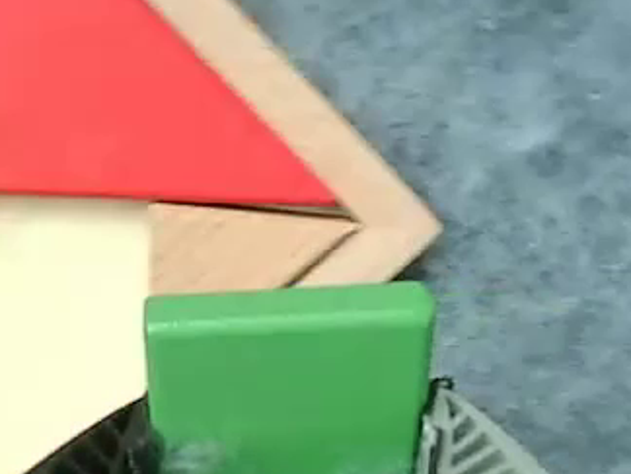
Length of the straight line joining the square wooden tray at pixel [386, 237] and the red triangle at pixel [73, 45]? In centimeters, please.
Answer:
5.9 cm
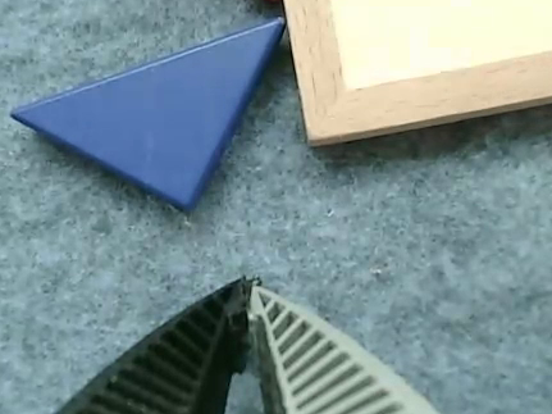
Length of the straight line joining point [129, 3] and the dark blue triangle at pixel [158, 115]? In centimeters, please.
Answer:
3.3 cm
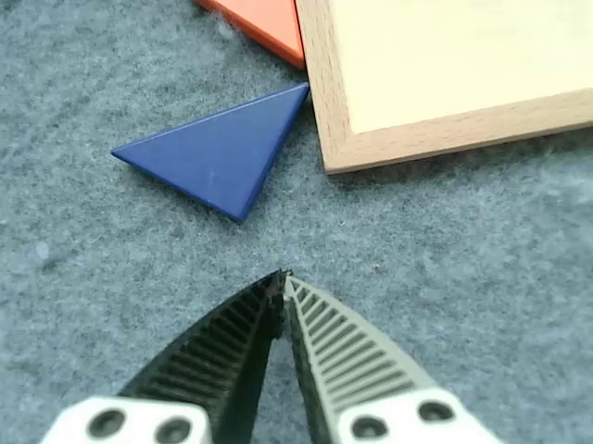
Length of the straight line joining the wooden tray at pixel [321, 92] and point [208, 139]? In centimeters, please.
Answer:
3.7 cm
